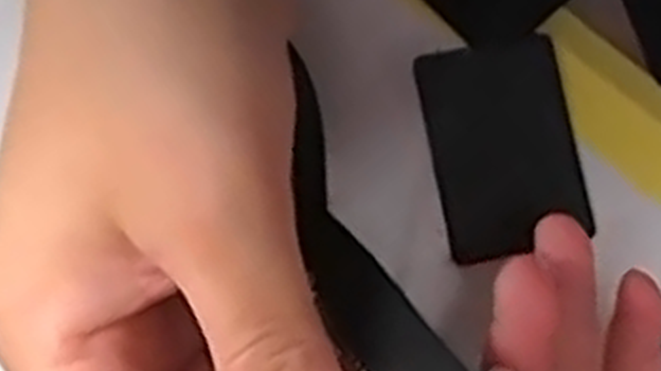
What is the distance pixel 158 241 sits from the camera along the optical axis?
20.4 centimetres

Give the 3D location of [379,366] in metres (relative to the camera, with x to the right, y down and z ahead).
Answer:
(0.009, 0.033, 0.219)

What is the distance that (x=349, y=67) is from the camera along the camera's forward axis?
11.66 inches

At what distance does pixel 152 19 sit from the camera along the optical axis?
20.5 cm

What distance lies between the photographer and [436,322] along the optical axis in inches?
11.11

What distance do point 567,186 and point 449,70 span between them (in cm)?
4.1

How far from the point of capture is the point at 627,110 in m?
0.286

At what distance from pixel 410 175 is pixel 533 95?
0.036 m

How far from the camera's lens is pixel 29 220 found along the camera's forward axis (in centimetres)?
21.1

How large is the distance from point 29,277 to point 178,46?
0.047 metres

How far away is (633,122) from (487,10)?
46mm

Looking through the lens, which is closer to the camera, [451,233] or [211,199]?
[211,199]

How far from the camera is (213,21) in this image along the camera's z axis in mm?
209

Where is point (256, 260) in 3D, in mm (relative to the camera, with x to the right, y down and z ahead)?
(-12, 13, 203)

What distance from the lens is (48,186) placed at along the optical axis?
0.210m

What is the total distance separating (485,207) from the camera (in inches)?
11.35

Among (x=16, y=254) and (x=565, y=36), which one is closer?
(x=16, y=254)

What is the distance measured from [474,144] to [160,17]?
0.109 meters

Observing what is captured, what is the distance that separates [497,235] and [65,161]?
11.6cm

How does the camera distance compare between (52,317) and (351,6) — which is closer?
(52,317)

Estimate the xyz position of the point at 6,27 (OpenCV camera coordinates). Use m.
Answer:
(-0.080, -0.039, 0.303)
